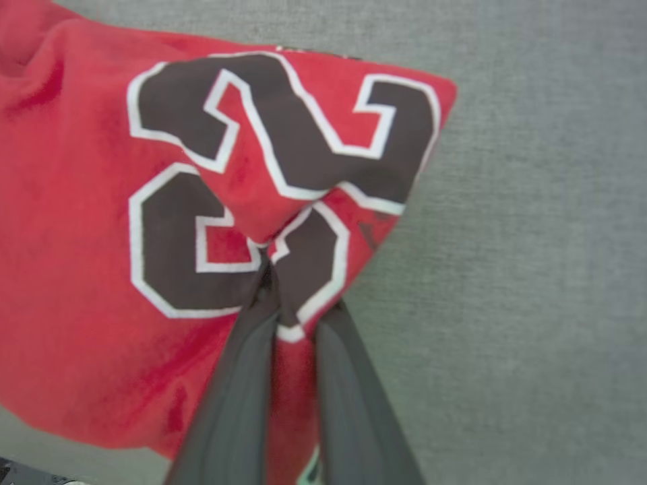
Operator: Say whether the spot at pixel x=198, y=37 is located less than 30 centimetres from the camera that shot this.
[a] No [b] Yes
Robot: [b] Yes
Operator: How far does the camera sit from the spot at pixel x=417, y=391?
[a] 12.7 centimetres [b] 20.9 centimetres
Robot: [a] 12.7 centimetres
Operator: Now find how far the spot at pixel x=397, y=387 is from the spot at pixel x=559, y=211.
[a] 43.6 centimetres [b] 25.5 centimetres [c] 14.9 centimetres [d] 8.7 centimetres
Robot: [d] 8.7 centimetres
